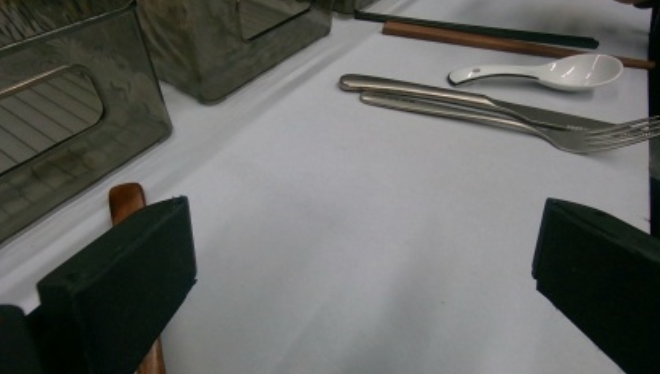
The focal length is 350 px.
How far is the wooden spoon at column 126, row 199 from me, looking through this camera?
Somewhere near 17 centimetres.

How far is point column 495, row 140 from me, looking through this camera?
Somewhere near 23 centimetres.

How far is point column 373, row 24 from me, looking through this camera?
Somewhere near 34 centimetres.

How far is point column 69, row 225 from me, looking through this camera?
Somewhere near 17 centimetres.

How far is point column 84, row 169 from me, looking through this camera?
Somewhere near 18 centimetres.

How far is point column 559, row 124 from me, looking through this camera?
Somewhere near 24 centimetres.

Estimate, in the real 3D scene, the distance from point column 495, row 140 to the wooden spoon at column 126, row 199.
That's roughly 23 centimetres.

Camera-to-point column 317, row 50 range?
It's roughly 30 centimetres from the lens.

